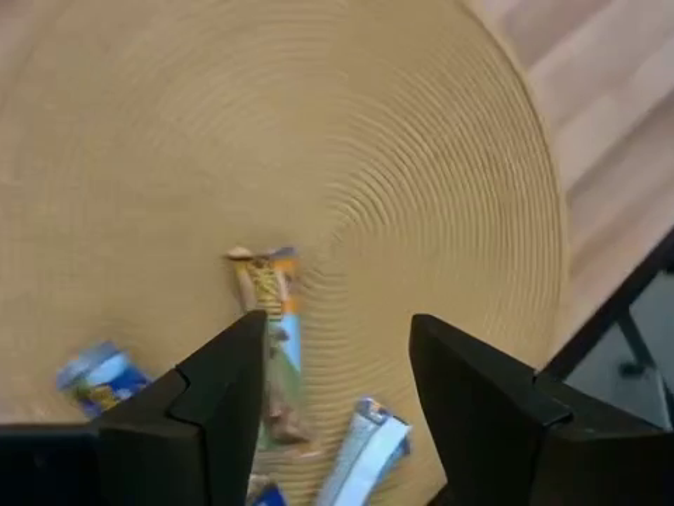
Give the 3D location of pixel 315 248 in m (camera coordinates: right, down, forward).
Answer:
(-0.014, -0.003, 0.278)

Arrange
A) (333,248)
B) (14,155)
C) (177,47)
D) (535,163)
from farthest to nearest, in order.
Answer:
(535,163) > (333,248) > (177,47) > (14,155)

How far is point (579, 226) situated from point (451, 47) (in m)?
0.178

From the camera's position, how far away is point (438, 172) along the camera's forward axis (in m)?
0.312

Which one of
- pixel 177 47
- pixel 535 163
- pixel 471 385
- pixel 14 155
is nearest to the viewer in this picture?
pixel 471 385

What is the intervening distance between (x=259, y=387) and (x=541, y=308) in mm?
321

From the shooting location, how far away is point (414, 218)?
307 millimetres

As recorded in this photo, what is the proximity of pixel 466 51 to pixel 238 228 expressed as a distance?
0.656 feet

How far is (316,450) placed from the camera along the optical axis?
0.286 m

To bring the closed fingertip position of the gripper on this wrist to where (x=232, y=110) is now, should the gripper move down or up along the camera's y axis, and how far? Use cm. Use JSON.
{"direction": "up", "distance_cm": 10.0}

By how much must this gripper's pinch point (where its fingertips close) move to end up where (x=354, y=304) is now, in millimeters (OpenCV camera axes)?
(8, 13, 181)

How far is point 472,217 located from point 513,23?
0.144 m

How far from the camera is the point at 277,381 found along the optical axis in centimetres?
25.9

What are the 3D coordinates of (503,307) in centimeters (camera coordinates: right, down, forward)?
(12.2, 4.0, 34.3)

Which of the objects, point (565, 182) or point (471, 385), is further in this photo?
point (565, 182)

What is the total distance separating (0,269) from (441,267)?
259 millimetres

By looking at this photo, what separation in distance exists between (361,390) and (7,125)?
24.7 cm

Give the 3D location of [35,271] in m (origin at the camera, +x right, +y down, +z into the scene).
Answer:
(-0.150, 0.009, 0.215)

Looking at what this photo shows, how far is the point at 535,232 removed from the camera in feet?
1.158

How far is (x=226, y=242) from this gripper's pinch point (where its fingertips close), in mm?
161

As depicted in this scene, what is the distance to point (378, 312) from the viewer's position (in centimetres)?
29.8

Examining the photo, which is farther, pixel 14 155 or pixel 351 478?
pixel 351 478

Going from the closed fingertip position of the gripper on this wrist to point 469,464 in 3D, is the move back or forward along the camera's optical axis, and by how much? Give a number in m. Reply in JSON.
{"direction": "back", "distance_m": 0.031}

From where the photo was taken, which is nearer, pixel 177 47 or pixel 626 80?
pixel 177 47

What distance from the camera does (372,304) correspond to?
0.297 m

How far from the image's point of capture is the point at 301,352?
0.910 feet

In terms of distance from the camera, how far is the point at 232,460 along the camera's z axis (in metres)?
0.071
